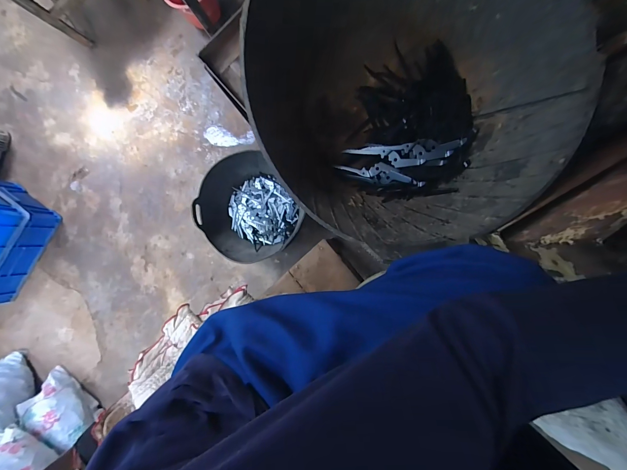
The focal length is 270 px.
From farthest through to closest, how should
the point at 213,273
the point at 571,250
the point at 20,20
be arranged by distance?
the point at 20,20
the point at 213,273
the point at 571,250

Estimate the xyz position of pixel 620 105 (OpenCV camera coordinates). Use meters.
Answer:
(0.444, -0.187, 0.397)

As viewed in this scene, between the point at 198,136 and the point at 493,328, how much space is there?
1381mm

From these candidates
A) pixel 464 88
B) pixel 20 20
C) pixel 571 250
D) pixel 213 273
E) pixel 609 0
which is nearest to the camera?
pixel 571 250

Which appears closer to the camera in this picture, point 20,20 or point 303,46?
point 303,46

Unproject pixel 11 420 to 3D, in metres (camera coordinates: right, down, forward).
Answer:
(-1.372, 0.844, 1.247)

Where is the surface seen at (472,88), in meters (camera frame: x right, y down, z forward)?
(0.270, -0.248, 0.466)

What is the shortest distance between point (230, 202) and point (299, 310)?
38.02 inches

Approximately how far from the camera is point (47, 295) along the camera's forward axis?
1.446 meters

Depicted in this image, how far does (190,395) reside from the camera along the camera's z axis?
0.899 feet

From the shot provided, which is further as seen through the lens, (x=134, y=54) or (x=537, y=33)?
(x=134, y=54)

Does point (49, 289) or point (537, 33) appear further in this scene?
point (49, 289)

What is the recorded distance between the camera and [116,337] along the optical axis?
1.355 m

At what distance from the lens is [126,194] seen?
1331 mm

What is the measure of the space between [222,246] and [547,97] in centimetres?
99.5

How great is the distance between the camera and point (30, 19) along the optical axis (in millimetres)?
1423

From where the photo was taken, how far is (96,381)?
4.524 ft

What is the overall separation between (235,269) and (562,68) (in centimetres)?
118.7

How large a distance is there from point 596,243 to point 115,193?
1.654m

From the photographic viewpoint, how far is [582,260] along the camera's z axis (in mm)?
279

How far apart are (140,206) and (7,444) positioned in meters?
1.083

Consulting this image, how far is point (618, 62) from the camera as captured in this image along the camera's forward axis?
1.095 ft

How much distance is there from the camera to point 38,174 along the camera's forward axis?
1.448 m
